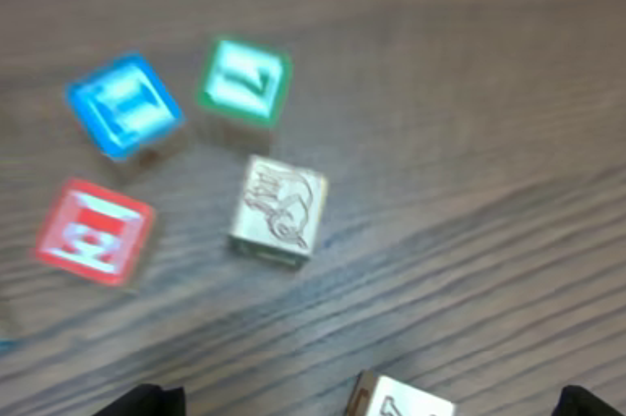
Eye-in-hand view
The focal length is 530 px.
**Question:** Let's figure out how wide the red-printed cube at pixel column 93, row 238 is. Give it in metres.
**Answer:** 0.032 m

